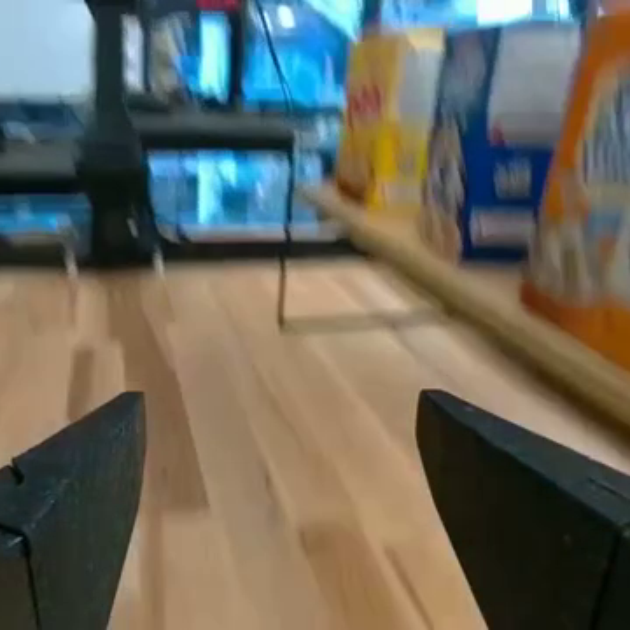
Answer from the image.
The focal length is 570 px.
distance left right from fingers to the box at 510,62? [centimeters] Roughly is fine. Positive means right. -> 12
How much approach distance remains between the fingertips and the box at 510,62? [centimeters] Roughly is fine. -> 20
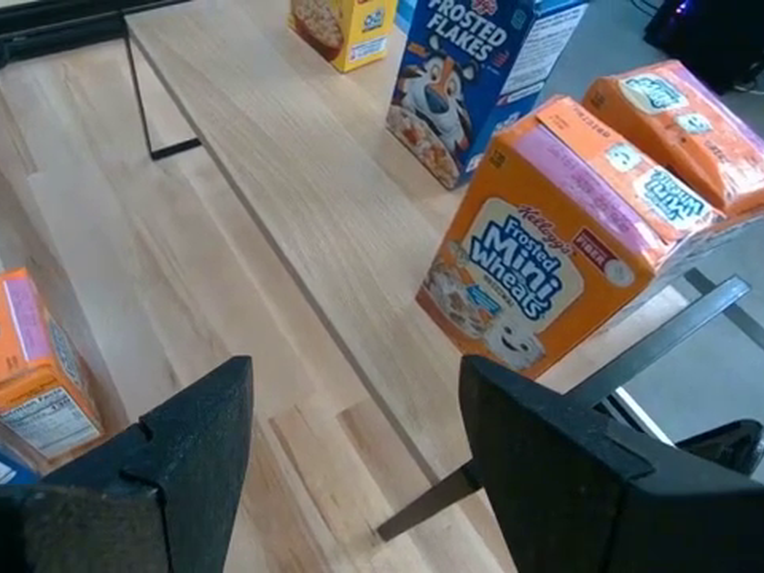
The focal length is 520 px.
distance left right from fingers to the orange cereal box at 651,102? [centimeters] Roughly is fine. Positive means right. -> 12
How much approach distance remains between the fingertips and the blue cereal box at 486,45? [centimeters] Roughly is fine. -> 19
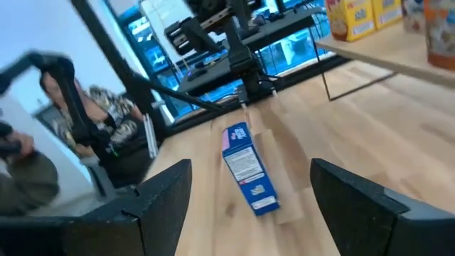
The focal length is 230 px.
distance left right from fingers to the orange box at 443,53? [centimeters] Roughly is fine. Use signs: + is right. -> 17
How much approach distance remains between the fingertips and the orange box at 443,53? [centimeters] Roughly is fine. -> 12
